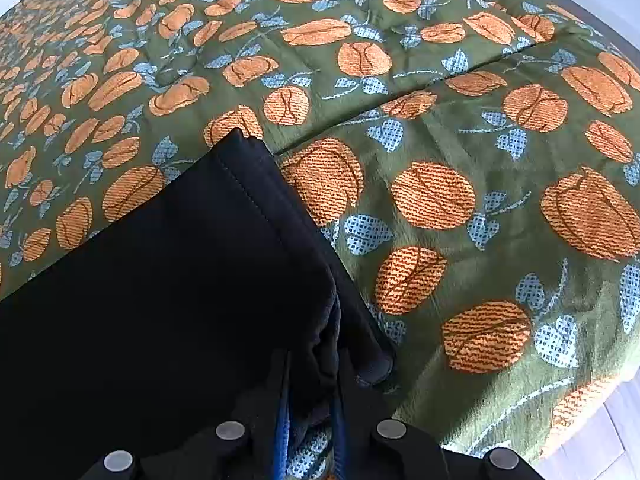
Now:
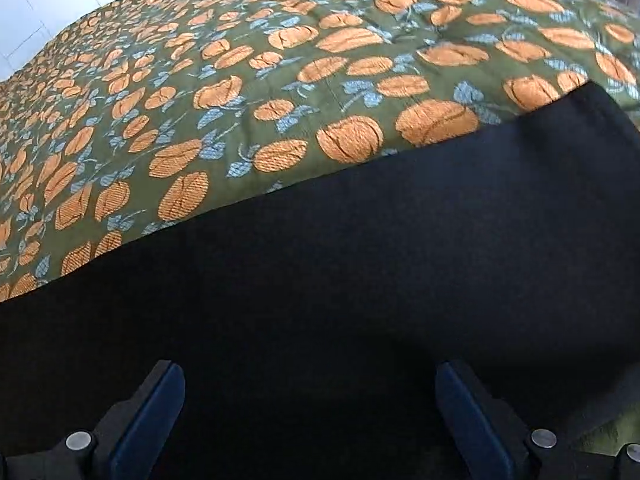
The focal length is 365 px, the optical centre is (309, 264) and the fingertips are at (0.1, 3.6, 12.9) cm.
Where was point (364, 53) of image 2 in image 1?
[111, 111]
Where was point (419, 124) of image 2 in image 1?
[116, 200]
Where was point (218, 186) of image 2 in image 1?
[5, 276]
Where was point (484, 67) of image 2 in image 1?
[197, 106]
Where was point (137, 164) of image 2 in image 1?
out of view
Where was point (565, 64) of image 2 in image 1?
[284, 77]
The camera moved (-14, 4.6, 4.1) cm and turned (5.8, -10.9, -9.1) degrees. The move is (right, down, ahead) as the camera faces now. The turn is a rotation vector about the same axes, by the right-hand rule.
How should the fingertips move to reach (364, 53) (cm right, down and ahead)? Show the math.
Same point in image 1: (111, 111)
Lens distortion: too large to triangulate
Depth ≈ 25.9 cm
Right of the camera ≈ 4.5 cm
Down from the camera ≈ -17.2 cm
Offset = (right, down, depth) - fingertips = (4.5, -17.2, 25.9) - (0.1, 3.6, 12.9) = (4.4, -20.8, 13.0) cm
Between the fingers? no
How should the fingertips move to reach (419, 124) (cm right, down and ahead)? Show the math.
Same point in image 1: (116, 200)
Lens distortion: too large to triangulate
Depth ≈ 19.3 cm
Right of the camera ≈ 6.4 cm
Down from the camera ≈ -8.1 cm
Offset = (right, down, depth) - fingertips = (6.4, -8.1, 19.3) - (0.1, 3.6, 12.9) = (6.3, -11.7, 6.4) cm
Between the fingers? no
